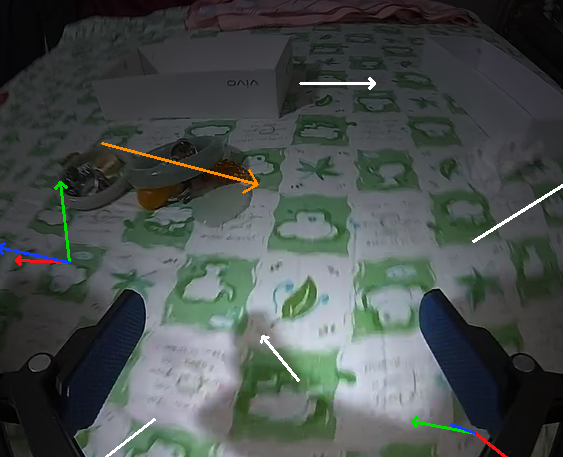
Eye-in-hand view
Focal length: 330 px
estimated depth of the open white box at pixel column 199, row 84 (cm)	25
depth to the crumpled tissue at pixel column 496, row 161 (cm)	20
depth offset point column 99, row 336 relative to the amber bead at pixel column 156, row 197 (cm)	-13
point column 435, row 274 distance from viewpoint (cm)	16
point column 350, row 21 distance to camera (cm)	45
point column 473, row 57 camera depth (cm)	32
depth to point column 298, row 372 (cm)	14
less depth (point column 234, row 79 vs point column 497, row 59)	point column 234, row 79
